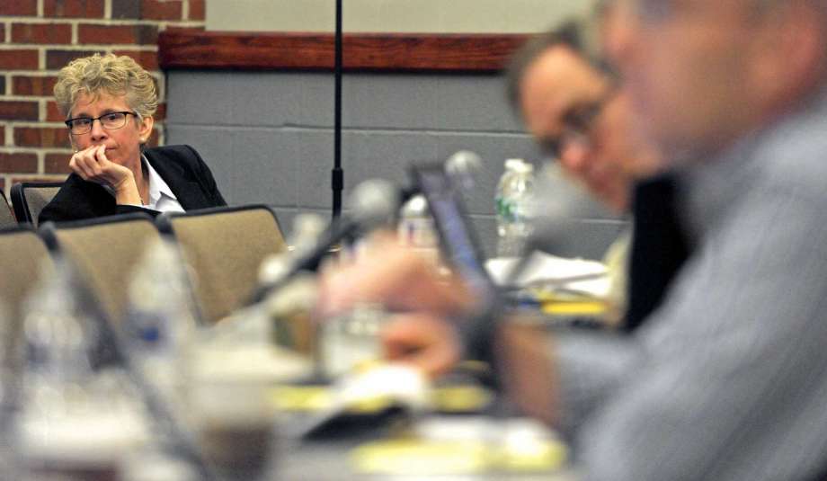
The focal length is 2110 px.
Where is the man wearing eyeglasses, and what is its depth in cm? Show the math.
Pixel: (601, 155)
Opposite edges: (547, 33), (663, 295)
Apparent size = √((663 − 547)² + (295 − 33)²) = 287 px
Physical size ≈ 44.6 cm
Distance = focal length × physical size ÷ apparent size = 2110 × 44.6 ÷ 287 = 327.9 cm
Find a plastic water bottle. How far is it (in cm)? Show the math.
Pixel: (162, 321)
Opposite edges: (156, 242), (173, 407)
Apparent size = √((173 − 156)² + (407 − 242)²) = 166 px
Physical size ≈ 19.7 cm
Distance = focal length × physical size ÷ apparent size = 2110 × 19.7 ÷ 166 = 250.4 cm
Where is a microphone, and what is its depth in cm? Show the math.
Pixel: (360, 218)
Opposite edges: (252, 301), (394, 186)
Apparent size = √((394 − 252)² + (301 − 186)²) = 183 px
Physical size ≈ 23.6 cm
Distance = focal length × physical size ÷ apparent size = 2110 × 23.6 ÷ 183 = 272.1 cm
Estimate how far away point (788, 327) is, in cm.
205.1
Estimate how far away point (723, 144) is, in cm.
214.6
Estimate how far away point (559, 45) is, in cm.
335.6
